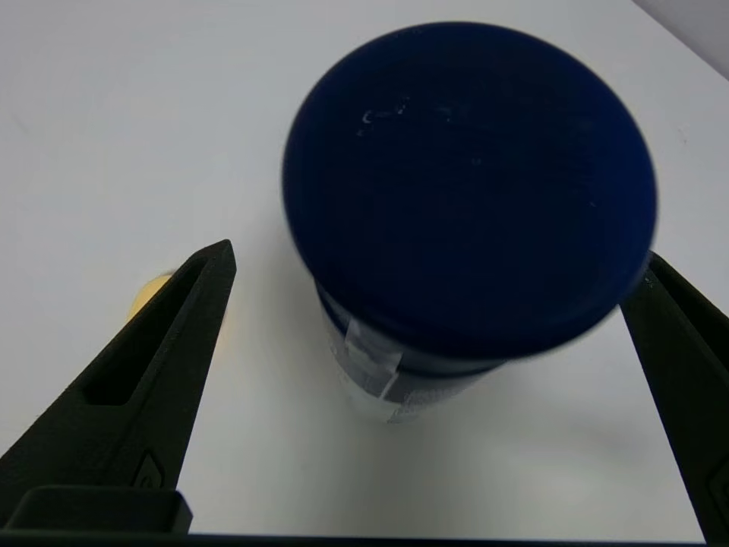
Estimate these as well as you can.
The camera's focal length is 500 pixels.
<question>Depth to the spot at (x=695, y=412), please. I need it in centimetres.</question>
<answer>8.8</answer>
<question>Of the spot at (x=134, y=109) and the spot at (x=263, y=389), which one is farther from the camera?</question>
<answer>spot at (x=134, y=109)</answer>
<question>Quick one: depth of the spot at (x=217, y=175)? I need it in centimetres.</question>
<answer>27.7</answer>
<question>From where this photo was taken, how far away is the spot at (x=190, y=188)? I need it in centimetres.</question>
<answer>27.3</answer>
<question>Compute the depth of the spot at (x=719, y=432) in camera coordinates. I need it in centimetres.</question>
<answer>8.1</answer>
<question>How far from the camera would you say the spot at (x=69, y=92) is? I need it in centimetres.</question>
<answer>29.3</answer>
